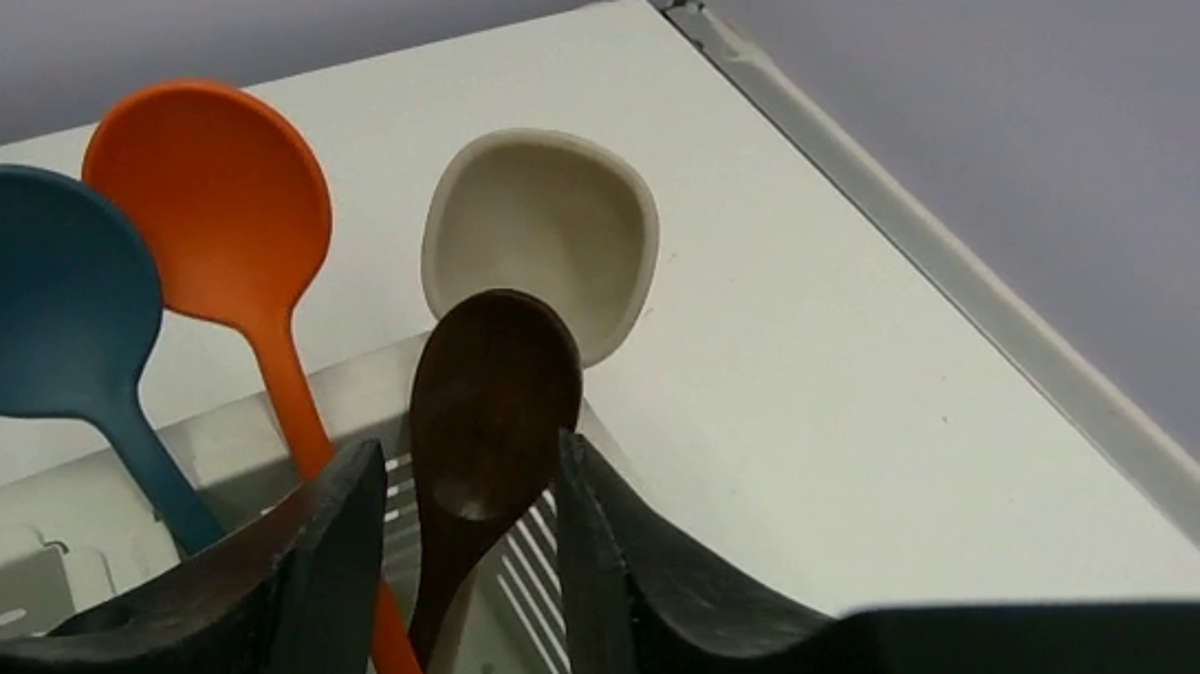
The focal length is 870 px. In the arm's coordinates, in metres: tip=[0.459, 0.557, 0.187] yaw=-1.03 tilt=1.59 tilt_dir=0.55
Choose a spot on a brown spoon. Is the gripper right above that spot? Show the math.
Brown spoon: at (492, 401)
Where the gripper would land: (451, 552)
Error right in the image ≈ 0.006 m
Error up in the image ≈ 0.021 m
Image right, in the arm's axes = (cos(yaw), sin(yaw)) = (cos(-1.03), sin(-1.03)) = (0.515, -0.857)
Image up, in the arm's axes = (-sin(yaw), cos(yaw)) = (0.857, 0.515)
Move = error right × image right + error up × image up = 0.006 × (0.515, -0.857) + 0.021 × (0.857, 0.515) = (0.021, 0.006) m
Goal = tip + move = (0.459, 0.557) + (0.021, 0.006) = (0.480, 0.563) m
Length of the move = √(0.021² + 0.006²) = 0.022 m
Lined up (within 0.02 m)? 0.022 ≥ 0.02, so no
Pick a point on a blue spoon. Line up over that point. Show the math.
Blue spoon: at (14, 291)
Where the gripper would land: (451, 552)
Error right in the image ≈ -0.079 m
Error up in the image ≈ 0.018 m
Image right, in the arm's axes = (cos(yaw), sin(yaw)) = (cos(-1.03), sin(-1.03)) = (0.515, -0.857)
Image up, in the arm's axes = (-sin(yaw), cos(yaw)) = (0.857, 0.515)
Move = error right × image right + error up × image up = -0.079 × (0.515, -0.857) + 0.018 × (0.857, 0.515) = (-0.025, 0.077) m
Goal = tip + move = (0.459, 0.557) + (-0.025, 0.077) = (0.434, 0.634) m
Length of the move = √((-0.025)² + 0.077²) = 0.081 m
Lined up before the move (within 0.02 m)? 0.081 ≥ 0.02, so no
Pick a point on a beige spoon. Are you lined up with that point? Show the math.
Beige spoon: at (540, 227)
Where the gripper would land: (451, 552)
Error right in the image ≈ 0.012 m
Error up in the image ≈ 0.048 m
Image right, in the arm's axes = (cos(yaw), sin(yaw)) = (cos(-1.03), sin(-1.03)) = (0.515, -0.857)
Image up, in the arm's axes = (-sin(yaw), cos(yaw)) = (0.857, 0.515)
Move = error right × image right + error up × image up = 0.012 × (0.515, -0.857) + 0.048 × (0.857, 0.515) = (0.047, 0.014) m
Goal = tip + move = (0.459, 0.557) + (0.047, 0.014) = (0.506, 0.571) m
Length of the move = √(0.047² + 0.014²) = 0.049 m
Lined up (within 0.02 m)? 0.049 ≥ 0.02, so no
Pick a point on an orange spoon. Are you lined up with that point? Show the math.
Orange spoon: at (212, 208)
Where the gripper would land: (451, 552)
Error right in the image ≈ -0.049 m
Error up in the image ≈ 0.039 m
Image right, in the arm's axes = (cos(yaw), sin(yaw)) = (cos(-1.03), sin(-1.03)) = (0.515, -0.857)
Image up, in the arm's axes = (-sin(yaw), cos(yaw)) = (0.857, 0.515)
Move = error right × image right + error up × image up = -0.049 × (0.515, -0.857) + 0.039 × (0.857, 0.515) = (0.008, 0.062) m
Goal = tip + move = (0.459, 0.557) + (0.008, 0.062) = (0.467, 0.619) m
Length of the move = √(0.008² + 0.062²) = 0.063 m
Lined up (within 0.02 m)? 0.063 ≥ 0.02, so no
